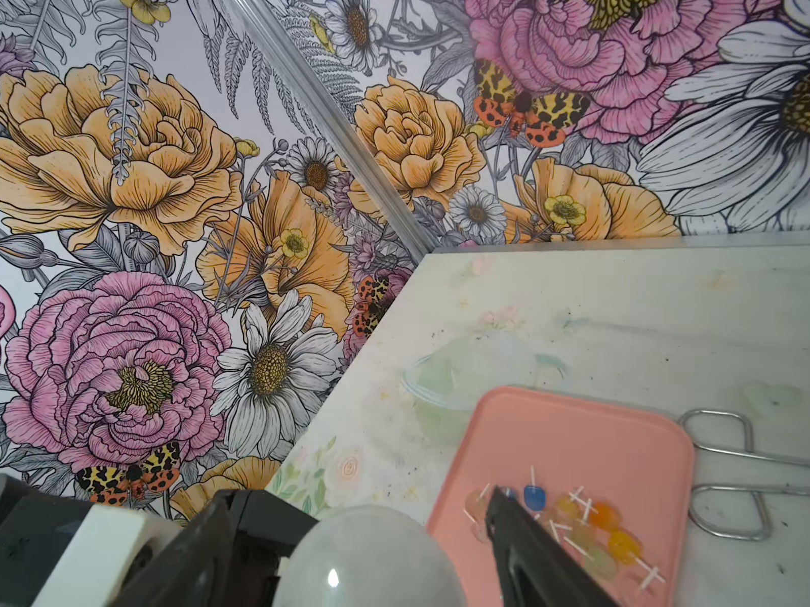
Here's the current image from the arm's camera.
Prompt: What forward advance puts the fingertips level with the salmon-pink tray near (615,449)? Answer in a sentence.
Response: The along-axis distance from the fingertips to the salmon-pink tray near (615,449) works out to 0.195 meters.

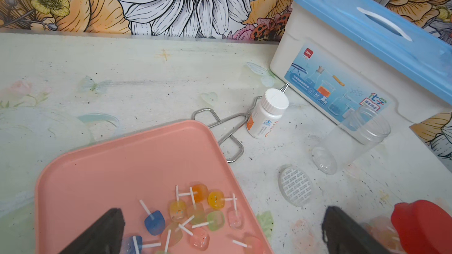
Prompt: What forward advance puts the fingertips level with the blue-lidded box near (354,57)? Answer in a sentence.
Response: The along-axis distance from the fingertips to the blue-lidded box near (354,57) works out to 0.307 meters.

